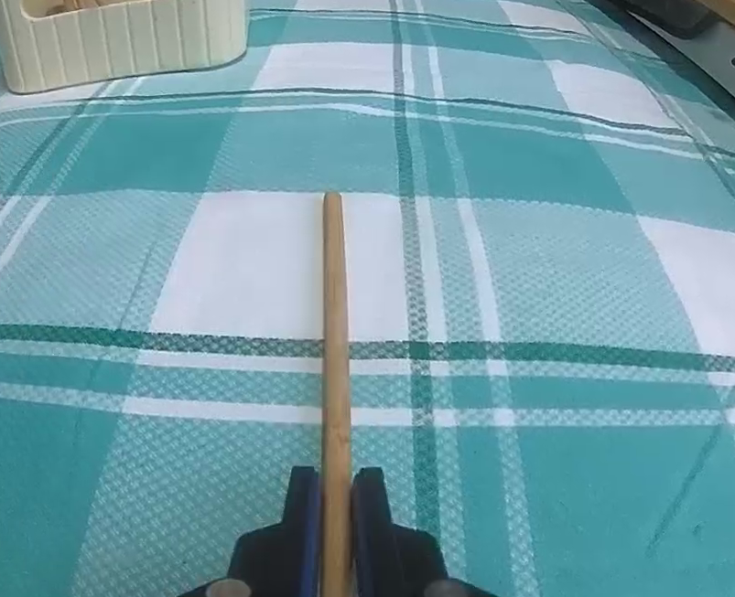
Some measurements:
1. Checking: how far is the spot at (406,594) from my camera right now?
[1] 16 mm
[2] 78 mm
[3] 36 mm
[2] 78 mm
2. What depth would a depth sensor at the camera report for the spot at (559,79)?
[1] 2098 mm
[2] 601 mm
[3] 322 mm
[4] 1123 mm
[3] 322 mm
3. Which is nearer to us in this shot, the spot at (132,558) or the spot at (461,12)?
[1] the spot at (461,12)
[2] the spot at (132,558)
[2] the spot at (132,558)
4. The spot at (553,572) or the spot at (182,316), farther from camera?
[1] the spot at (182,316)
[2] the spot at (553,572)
[1] the spot at (182,316)
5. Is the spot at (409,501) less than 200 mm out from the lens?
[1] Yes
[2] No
[1] Yes
